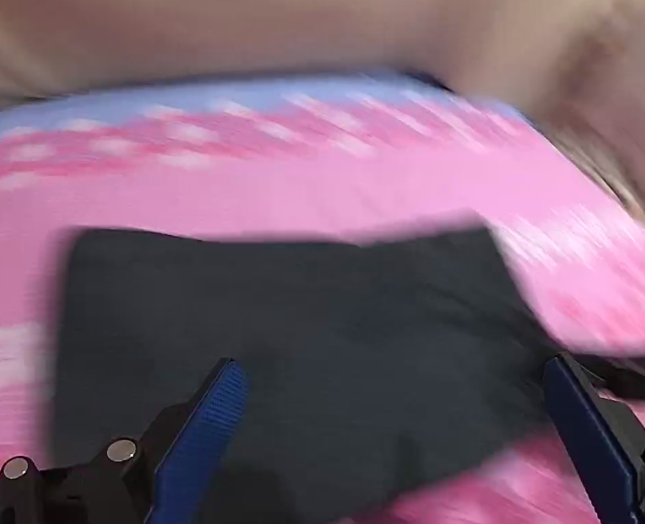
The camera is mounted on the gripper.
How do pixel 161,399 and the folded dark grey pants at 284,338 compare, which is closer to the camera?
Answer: Pixel 161,399
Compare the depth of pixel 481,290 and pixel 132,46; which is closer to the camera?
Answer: Pixel 481,290
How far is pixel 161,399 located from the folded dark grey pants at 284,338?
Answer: 3.3 inches
